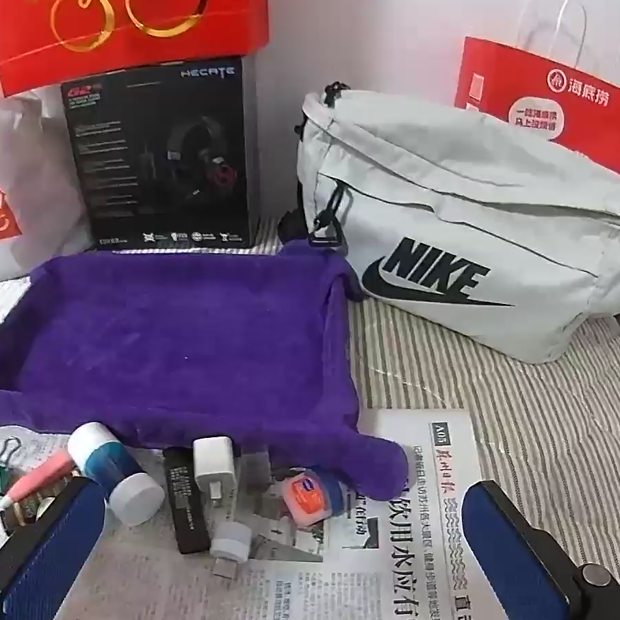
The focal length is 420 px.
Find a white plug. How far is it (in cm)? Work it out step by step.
Pixel: (212, 456)
Endpoints: (210, 437), (218, 505)
Span in the image = √((218 − 210)² + (505 − 437)²) = 68 px
Physical span ≈ 4.6 cm
Depth = focal length × physical span ÷ span in the image = 420 × 4.6 ÷ 68 = 28.4 cm
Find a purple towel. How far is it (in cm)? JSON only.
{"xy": [166, 347], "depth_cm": 37.5}
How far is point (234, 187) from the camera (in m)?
0.443
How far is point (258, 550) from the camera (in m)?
0.250
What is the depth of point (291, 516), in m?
0.268
